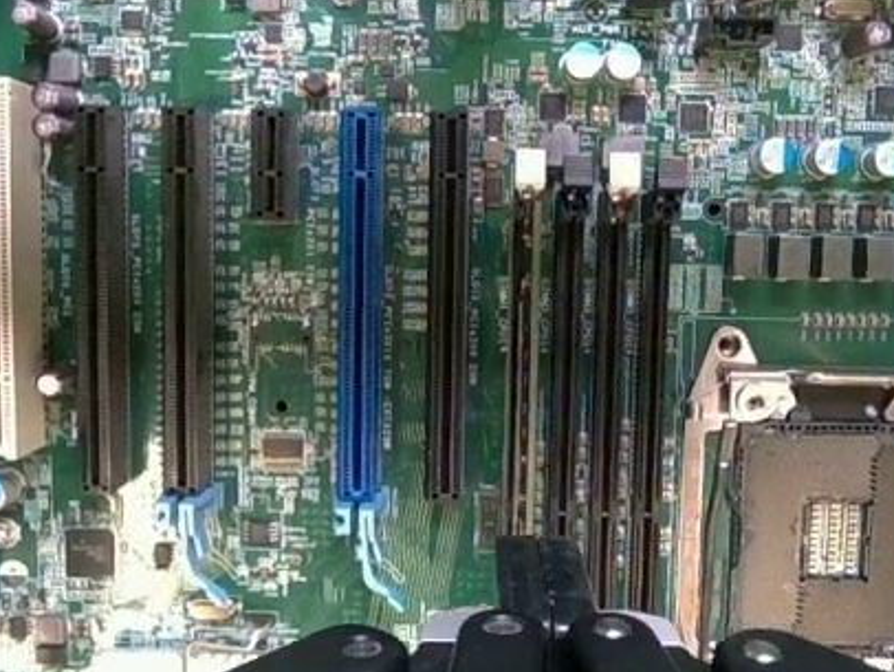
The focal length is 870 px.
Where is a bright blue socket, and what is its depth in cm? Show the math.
Location: (362, 309)
Opposite edges: (358, 507), (362, 106)
Apparent size = √((362 − 358)² + (507 − 106)²) = 401 px
Physical size ≈ 9.1 cm
Distance from the camera = focal length × physical size / apparent size = 870 × 9.1 / 401 = 19.7 cm
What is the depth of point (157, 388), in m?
0.207
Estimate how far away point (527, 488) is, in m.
0.208
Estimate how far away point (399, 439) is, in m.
0.209
